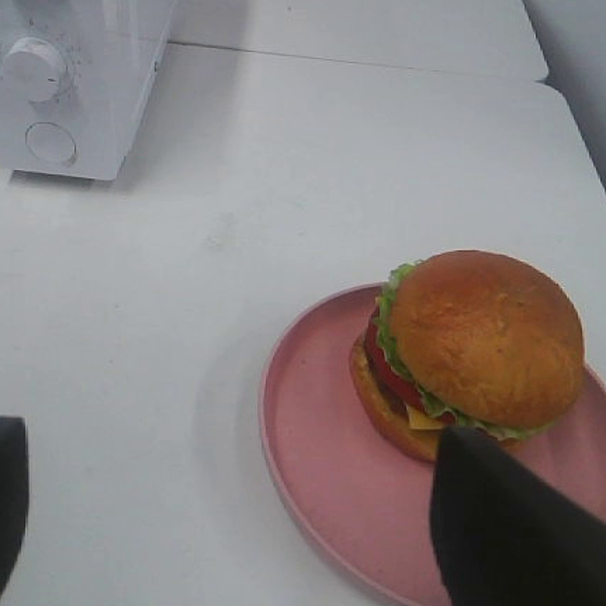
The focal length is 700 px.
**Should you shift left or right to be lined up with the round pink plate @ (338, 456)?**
Right

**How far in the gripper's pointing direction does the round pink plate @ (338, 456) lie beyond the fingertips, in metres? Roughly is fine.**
0.22 m

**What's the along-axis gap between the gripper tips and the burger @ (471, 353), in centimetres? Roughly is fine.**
20 cm

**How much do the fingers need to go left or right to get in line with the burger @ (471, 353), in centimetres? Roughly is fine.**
Right 12 cm

